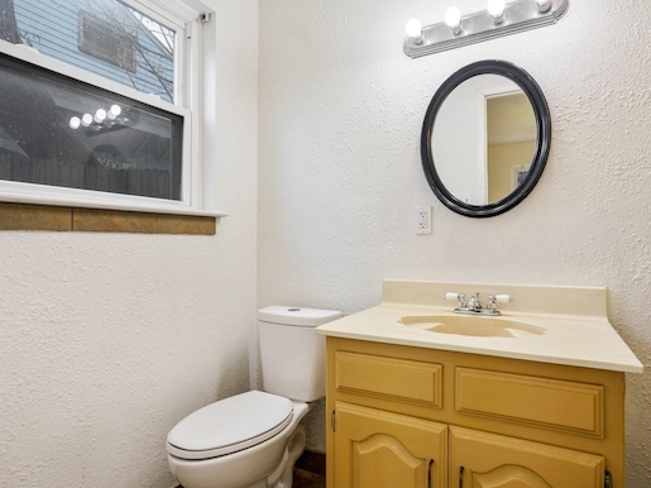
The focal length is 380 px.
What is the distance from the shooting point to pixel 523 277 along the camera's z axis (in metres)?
1.40

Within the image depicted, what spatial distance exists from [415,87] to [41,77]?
136 cm

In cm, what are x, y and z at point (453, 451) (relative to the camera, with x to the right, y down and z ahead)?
(35, 57, 100)

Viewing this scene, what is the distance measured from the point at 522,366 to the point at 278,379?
107 cm

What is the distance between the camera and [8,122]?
1.21 meters

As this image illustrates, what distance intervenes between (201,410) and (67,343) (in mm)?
517

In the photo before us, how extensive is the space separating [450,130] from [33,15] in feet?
4.94

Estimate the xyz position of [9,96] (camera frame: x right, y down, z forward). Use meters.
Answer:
(-0.96, -0.45, 1.21)

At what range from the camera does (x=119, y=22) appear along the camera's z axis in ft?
5.04

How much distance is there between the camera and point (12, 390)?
44.8 inches

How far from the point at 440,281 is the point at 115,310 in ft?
4.06

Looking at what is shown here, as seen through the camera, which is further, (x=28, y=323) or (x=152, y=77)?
(x=152, y=77)

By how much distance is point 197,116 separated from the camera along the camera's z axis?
1.81 m

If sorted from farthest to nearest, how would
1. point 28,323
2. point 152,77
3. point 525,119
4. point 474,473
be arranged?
point 152,77 > point 525,119 > point 28,323 > point 474,473

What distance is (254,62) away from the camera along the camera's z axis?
2027mm

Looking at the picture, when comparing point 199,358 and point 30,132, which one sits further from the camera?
point 199,358

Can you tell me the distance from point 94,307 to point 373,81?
1441 millimetres

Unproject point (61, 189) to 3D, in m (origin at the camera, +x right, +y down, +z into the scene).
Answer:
(-0.89, -0.19, 1.33)

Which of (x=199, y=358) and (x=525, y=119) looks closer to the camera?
(x=525, y=119)

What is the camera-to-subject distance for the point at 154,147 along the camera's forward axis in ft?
5.48

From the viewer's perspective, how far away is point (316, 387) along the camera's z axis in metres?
1.61

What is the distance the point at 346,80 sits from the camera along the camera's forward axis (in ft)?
5.84

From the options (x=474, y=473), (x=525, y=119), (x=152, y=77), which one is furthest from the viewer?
(x=152, y=77)
